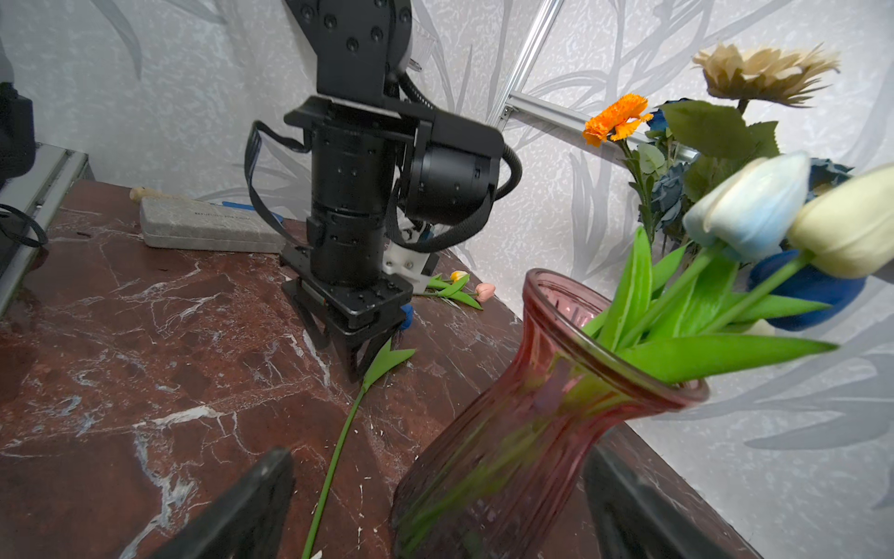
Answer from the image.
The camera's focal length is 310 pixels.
From the point of view of a person staring straight into this camera, is the blue tulip at (796,286) toward their left or right?
left
With x growing to the right, is centre_x minus the grey case at (181,224)'s x greater than zero?
yes
Suppose a sheet of paper hides the photo's left half. Would most of the blue tulip at (796,286) be hidden?
no
